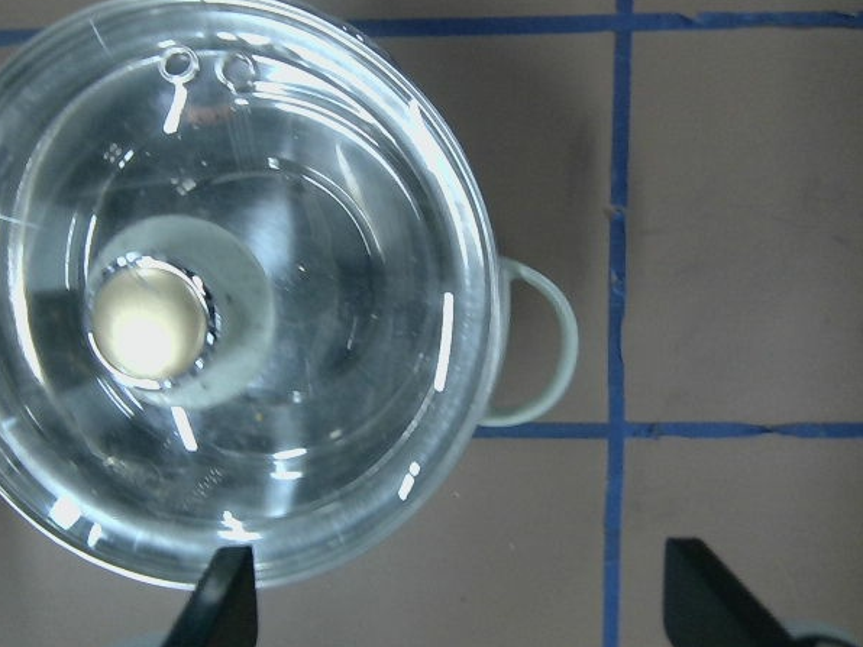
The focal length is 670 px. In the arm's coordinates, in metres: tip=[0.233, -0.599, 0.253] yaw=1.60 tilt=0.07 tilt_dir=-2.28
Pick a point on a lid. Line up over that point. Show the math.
Lid: pixel (220, 291)
Going straight down, the gripper lands at: (450, 441)
Gap right in the image: about -0.079 m
Gap up in the image: about 0.064 m
Image right, in the arm's axes = (cos(yaw), sin(yaw)) = (cos(1.60), sin(1.60)) = (-0.029, 1.000)
Image up, in the arm's axes = (-sin(yaw), cos(yaw)) = (-1.000, -0.029)
Move = gap right * image right + gap up * image up = -0.079 * (-0.029, 1.000) + 0.064 * (-1.000, -0.029) = (-0.062, -0.081) m
New position = tip + move = (0.233, -0.599) + (-0.062, -0.081) = (0.171, -0.680) m
Distance to move = sqrt((-0.062)^2 + (-0.081)^2) = 0.102 m
Lined up already (within 0.02 m)? 0.102 >= 0.02, so no
